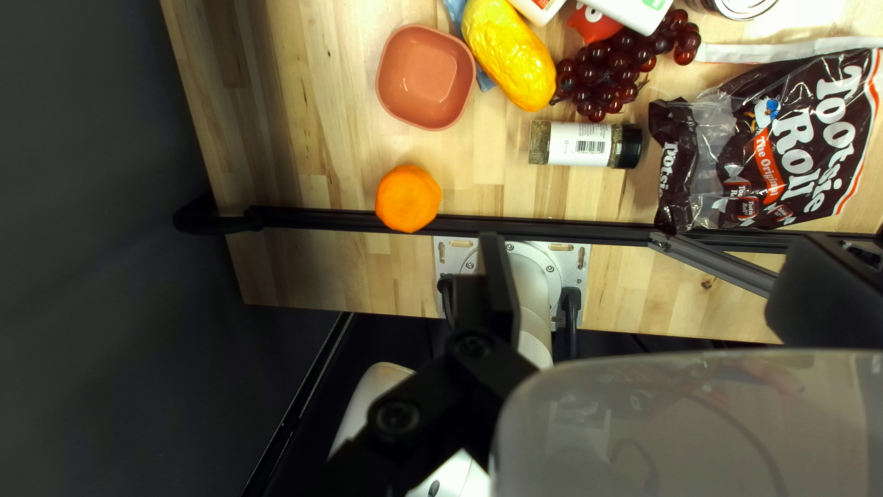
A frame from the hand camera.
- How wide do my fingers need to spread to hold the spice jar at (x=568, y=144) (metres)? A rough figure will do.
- 0.04 m
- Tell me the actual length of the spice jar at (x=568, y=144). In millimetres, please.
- 106 mm
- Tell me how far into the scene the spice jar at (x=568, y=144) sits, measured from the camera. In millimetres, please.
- 473 mm
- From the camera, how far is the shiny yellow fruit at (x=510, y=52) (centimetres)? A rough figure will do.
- 44 cm
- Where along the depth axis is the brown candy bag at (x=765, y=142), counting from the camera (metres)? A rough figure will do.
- 0.45 m
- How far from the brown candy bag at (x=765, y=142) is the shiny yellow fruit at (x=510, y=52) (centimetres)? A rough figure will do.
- 25 cm
